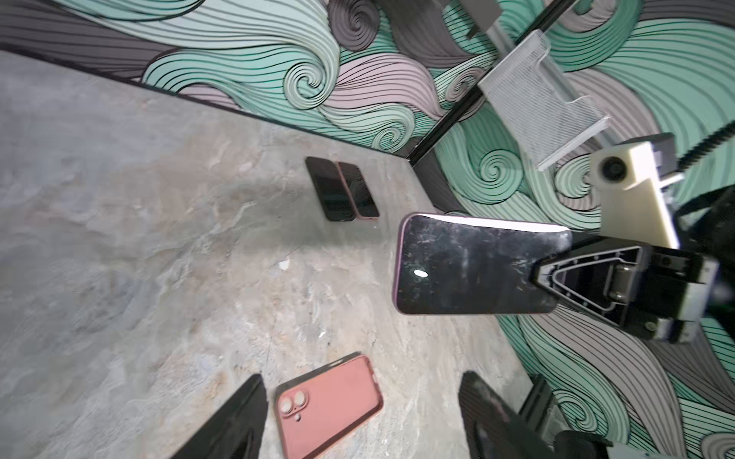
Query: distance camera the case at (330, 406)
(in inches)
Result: 13 in
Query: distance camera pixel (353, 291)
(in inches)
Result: 18 in
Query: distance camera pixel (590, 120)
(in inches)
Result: 22 in
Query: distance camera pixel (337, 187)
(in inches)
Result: 22 in
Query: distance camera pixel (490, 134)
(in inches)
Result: 30 in
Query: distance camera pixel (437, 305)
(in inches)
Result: 7 in
